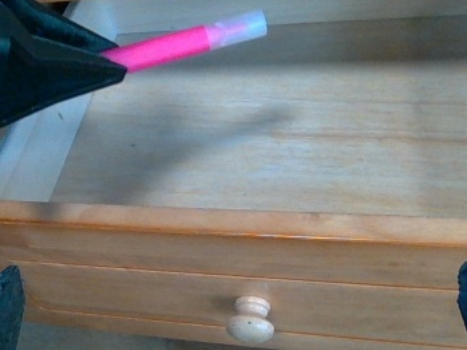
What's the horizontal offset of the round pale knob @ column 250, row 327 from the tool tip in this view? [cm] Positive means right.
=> 2.3
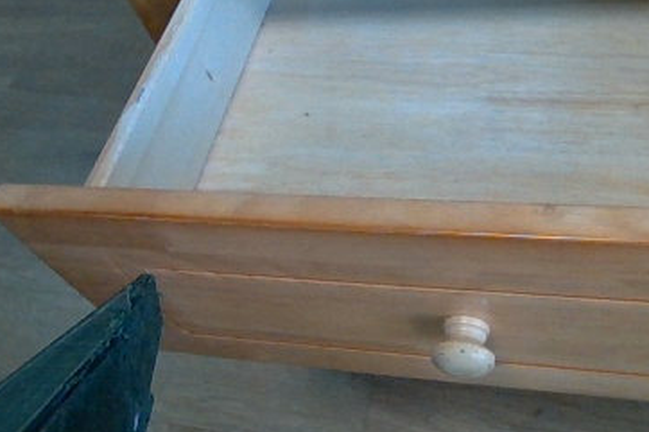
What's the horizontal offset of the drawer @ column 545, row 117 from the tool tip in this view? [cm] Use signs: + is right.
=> 8.0
